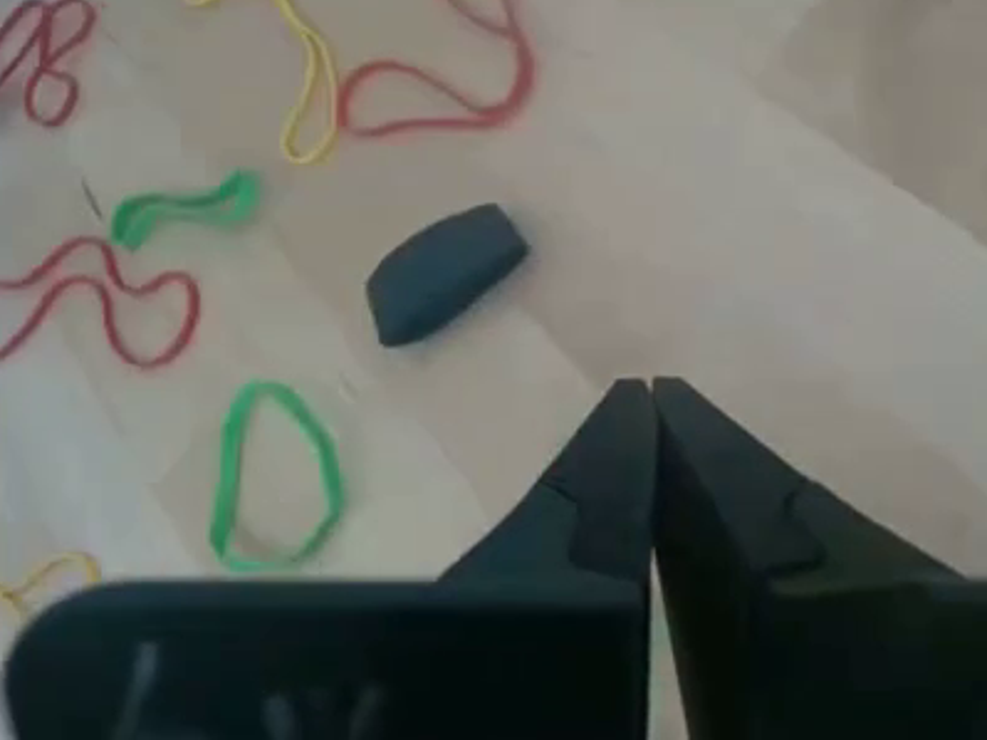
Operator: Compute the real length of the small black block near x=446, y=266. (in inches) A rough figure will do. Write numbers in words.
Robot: Two inches
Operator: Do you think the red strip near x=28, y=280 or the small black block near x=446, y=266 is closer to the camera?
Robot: The small black block
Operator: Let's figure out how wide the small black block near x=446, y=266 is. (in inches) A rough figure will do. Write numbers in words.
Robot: One inch
